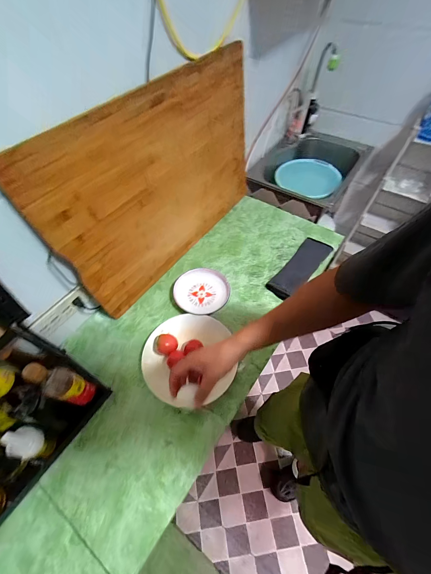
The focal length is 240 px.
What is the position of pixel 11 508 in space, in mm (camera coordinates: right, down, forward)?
(-468, 510, 512)

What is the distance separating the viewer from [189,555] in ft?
2.801

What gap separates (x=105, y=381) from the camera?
2.305 ft

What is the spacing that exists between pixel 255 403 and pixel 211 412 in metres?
0.836

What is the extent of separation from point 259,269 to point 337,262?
1160mm

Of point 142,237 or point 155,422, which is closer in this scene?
point 155,422

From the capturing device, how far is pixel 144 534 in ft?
1.612

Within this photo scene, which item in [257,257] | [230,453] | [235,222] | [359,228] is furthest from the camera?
[359,228]

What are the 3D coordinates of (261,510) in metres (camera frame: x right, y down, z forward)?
(0.215, 1.045, 1.076)

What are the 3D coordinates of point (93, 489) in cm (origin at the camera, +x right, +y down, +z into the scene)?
(-28.6, 47.6, 53.2)

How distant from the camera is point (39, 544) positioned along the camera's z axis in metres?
0.480

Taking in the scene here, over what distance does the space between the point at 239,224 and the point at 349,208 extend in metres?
1.021

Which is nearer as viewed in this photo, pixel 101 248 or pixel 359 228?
pixel 101 248

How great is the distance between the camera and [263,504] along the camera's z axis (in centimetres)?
108.9

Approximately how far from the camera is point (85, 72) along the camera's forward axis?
77.6cm

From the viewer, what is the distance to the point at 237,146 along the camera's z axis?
946 millimetres

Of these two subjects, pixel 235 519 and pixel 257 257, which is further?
pixel 235 519

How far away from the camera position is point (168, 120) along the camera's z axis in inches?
25.90

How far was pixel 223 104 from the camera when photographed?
814 mm

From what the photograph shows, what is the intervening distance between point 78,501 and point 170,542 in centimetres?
57.1

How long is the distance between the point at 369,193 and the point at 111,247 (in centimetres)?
157.3

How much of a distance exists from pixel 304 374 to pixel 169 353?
0.360 meters

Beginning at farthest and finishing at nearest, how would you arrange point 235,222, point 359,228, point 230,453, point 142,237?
point 359,228 → point 230,453 → point 235,222 → point 142,237
